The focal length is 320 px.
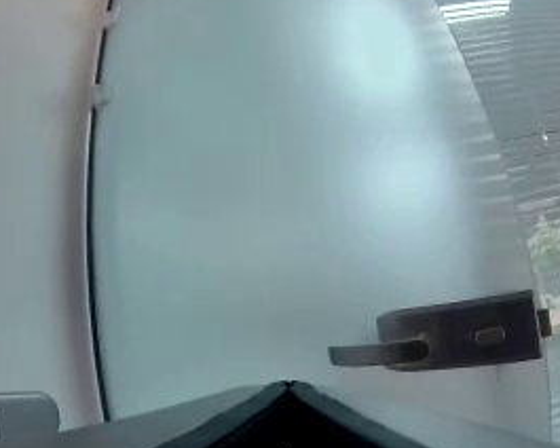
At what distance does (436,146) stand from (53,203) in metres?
0.915

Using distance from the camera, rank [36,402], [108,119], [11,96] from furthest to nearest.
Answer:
[108,119]
[11,96]
[36,402]

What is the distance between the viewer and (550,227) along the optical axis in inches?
19.03

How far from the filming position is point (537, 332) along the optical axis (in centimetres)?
27.0

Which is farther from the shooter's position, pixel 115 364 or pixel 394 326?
pixel 115 364

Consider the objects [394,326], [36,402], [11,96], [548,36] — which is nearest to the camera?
[36,402]

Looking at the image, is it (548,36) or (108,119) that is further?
(108,119)

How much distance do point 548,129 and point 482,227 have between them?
0.812ft

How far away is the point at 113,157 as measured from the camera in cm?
79.2

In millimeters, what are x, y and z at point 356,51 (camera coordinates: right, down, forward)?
(165, -380, 639)

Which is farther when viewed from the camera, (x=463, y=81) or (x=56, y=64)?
(x=56, y=64)

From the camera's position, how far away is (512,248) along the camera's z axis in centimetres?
49.8

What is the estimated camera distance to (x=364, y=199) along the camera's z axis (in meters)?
0.598

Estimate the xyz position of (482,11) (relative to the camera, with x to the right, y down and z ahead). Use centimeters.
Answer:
(45.2, -48.0, 56.1)

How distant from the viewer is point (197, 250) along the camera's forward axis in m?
0.674

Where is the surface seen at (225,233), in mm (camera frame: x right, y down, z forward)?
(-115, 20, 662)

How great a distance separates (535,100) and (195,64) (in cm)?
78.8

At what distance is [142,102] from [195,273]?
1.589 feet

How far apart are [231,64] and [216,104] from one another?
0.365ft

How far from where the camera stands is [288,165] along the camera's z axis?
645 mm

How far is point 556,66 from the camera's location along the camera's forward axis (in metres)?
0.490

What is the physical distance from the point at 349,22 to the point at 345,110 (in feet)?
0.769

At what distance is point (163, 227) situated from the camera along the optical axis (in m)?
0.707
